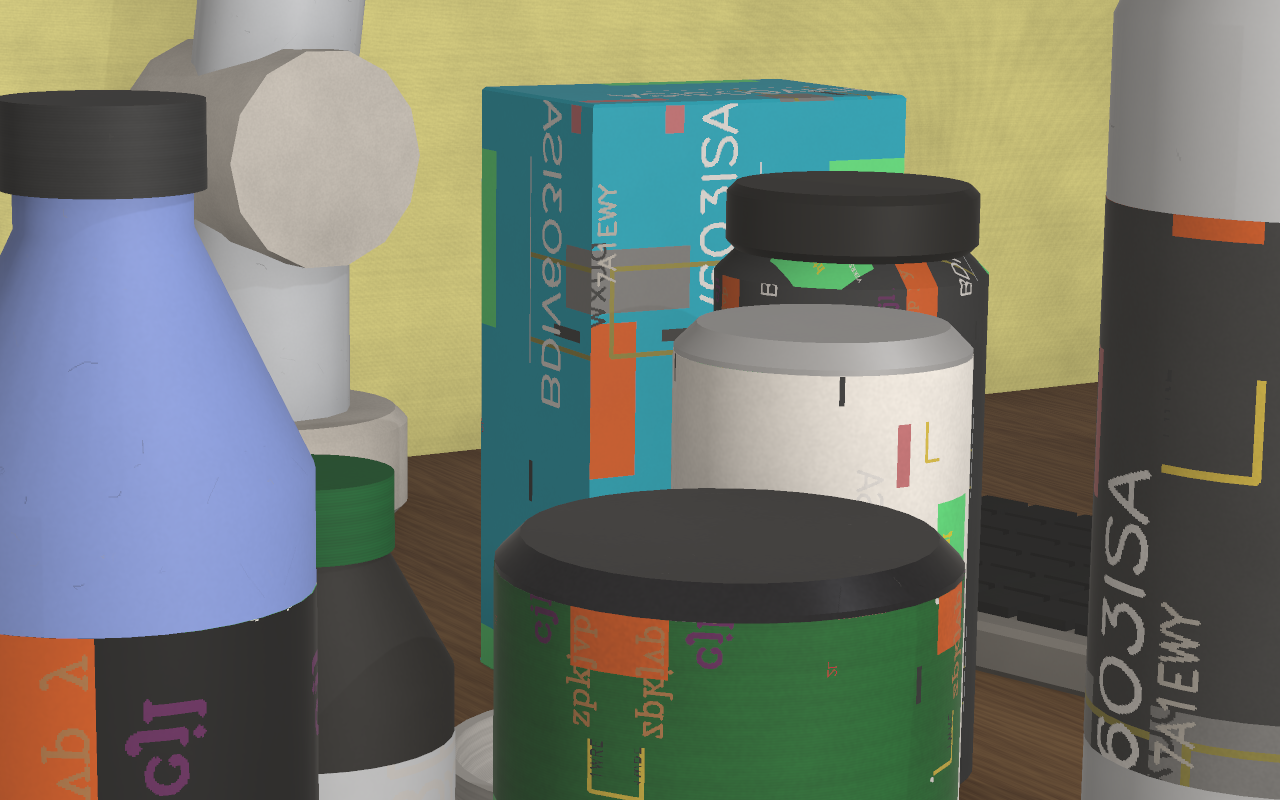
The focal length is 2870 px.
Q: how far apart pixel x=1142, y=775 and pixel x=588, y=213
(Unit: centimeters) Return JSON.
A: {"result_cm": 21.6}
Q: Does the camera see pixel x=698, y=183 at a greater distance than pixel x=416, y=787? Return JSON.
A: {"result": true}
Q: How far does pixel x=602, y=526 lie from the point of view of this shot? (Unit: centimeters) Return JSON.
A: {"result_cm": 45.5}
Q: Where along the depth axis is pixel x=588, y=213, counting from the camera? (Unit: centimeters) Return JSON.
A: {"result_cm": 70.3}
